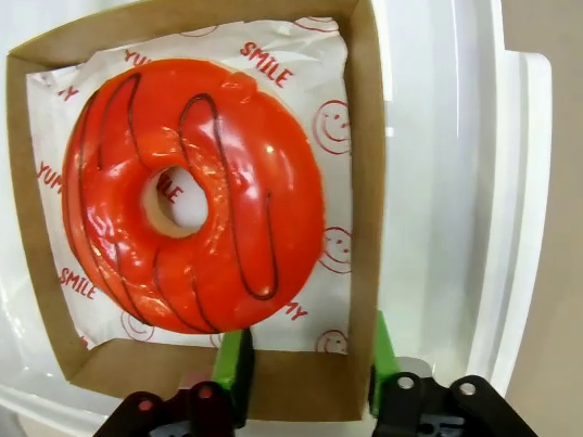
Identify whichever of the surface at column 376, row 139 and the surface at column 46, row 123 lies farther from the camera.
Answer: The surface at column 46, row 123
If I'm looking through this camera, how far away is the surface at column 324, row 387?
Answer: 5.6 inches
Please verify whether the lens is less than 7 inches from the surface at column 370, row 75. (yes/no)
Answer: Yes
Along the camera's viewing axis, how much farther is the surface at column 387, row 80 than the surface at column 413, row 380?
Answer: 1.1 inches
Estimate how far from the lens the surface at column 571, row 22 is.
Answer: 4.5 inches
